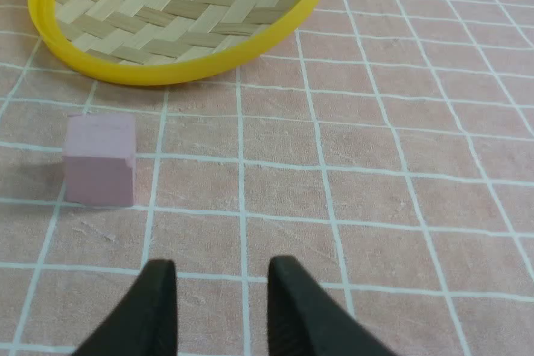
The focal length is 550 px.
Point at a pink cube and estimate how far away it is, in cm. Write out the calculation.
Position in the image: (100, 142)
Edges: (99, 114), (99, 205)
Size in the image = 205 − 114 = 91 px
Physical size ≈ 4.7 cm
Depth = focal length × physical size ÷ size in the image = 550 × 4.7 ÷ 91 = 28.4 cm
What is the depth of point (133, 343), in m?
0.082
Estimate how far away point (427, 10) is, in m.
0.474
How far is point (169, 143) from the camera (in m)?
0.326
